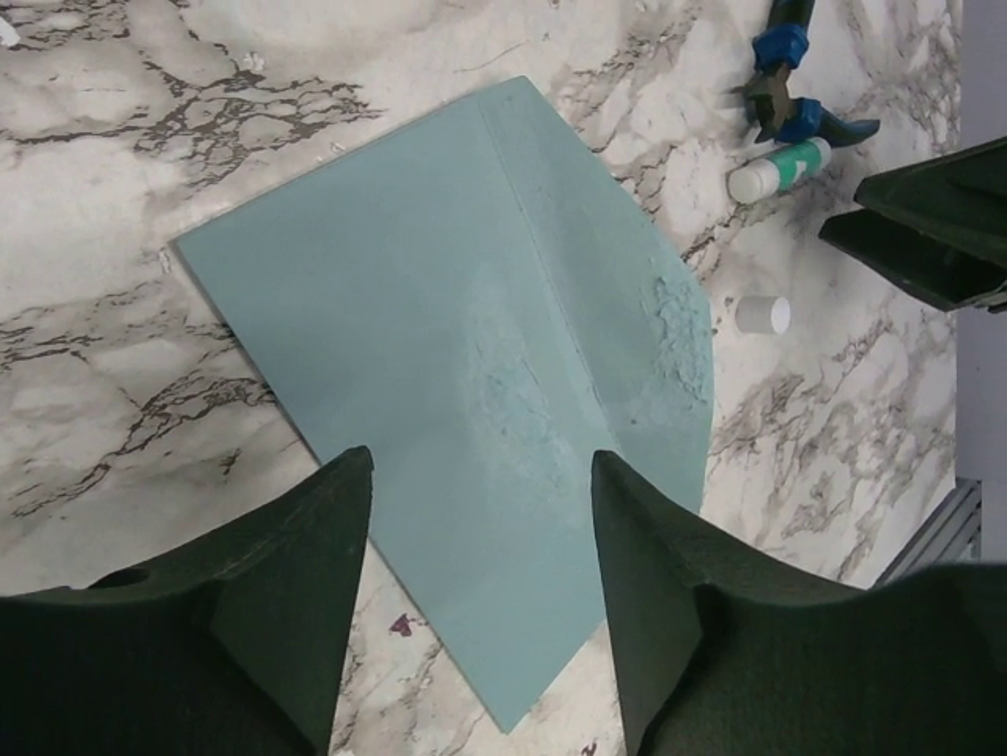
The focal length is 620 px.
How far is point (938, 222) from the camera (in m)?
0.27
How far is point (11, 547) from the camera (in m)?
0.14
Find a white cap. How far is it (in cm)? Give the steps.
Pixel: (760, 314)
Endpoints: (735, 315), (790, 315)
Span in the image = 790 − 735 = 55 px
Real span ≈ 2.7 cm
Depth = focal length × real span ÷ span in the image = 620 × 2.7 ÷ 55 = 30.4 cm
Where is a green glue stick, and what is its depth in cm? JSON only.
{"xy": [771, 174], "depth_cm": 30.5}
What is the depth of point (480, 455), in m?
0.23
